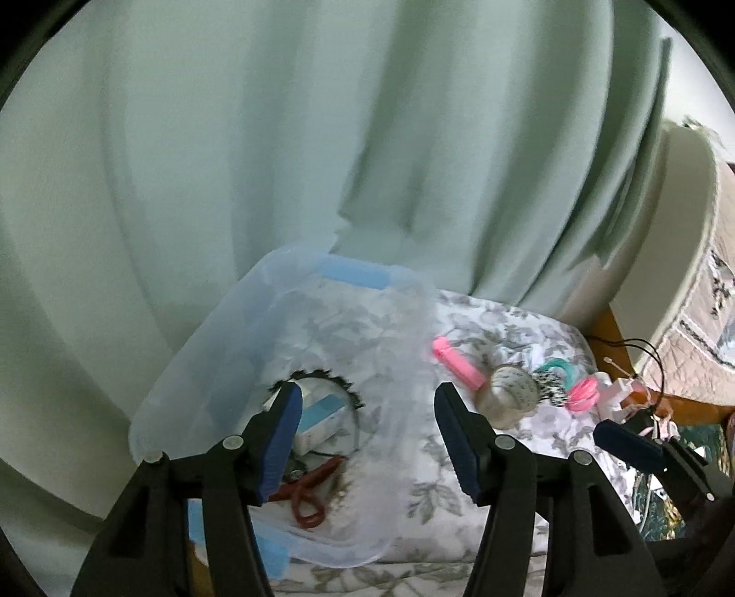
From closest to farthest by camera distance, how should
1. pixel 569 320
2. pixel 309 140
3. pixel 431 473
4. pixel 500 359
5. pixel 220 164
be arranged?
1. pixel 220 164
2. pixel 431 473
3. pixel 309 140
4. pixel 500 359
5. pixel 569 320

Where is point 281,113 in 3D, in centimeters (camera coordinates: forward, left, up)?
(29.8, 11.4, 27.3)

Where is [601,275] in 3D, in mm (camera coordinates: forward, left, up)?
(431, -490, 83)

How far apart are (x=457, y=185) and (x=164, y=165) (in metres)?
0.397

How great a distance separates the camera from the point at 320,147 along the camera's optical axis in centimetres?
35.7

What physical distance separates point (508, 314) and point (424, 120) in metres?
0.406

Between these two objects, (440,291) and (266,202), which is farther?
(440,291)

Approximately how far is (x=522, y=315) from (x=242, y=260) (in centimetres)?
55.4

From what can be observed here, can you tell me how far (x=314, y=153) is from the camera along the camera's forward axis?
35.9cm

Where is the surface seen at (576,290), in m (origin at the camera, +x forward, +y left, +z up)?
(0.493, -0.464, 0.056)

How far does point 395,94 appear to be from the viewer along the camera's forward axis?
313 millimetres

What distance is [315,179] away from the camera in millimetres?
394

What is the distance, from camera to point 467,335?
0.482 m

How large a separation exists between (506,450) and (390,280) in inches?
10.79

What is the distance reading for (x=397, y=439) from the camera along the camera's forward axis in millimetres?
331

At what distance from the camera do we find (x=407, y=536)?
0.237 meters

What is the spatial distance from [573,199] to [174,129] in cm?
53.8

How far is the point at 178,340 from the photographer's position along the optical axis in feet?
0.973

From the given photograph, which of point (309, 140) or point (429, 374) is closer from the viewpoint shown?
point (309, 140)

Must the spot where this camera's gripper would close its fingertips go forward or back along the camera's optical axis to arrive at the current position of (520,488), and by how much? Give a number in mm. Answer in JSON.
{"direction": "back", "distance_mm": 77}

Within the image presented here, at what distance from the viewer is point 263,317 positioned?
33.4cm

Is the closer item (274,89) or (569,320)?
(274,89)

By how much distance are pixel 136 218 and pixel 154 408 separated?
0.169 metres

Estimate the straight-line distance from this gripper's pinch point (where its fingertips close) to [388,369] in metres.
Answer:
0.290

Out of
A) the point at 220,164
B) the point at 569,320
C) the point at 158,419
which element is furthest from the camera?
the point at 569,320

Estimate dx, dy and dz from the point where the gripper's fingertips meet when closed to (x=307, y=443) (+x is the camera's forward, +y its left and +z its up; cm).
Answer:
(15.7, 6.5, -10.9)

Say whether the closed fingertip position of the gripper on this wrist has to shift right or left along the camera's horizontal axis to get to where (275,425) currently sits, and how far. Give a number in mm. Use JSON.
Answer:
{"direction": "left", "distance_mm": 30}
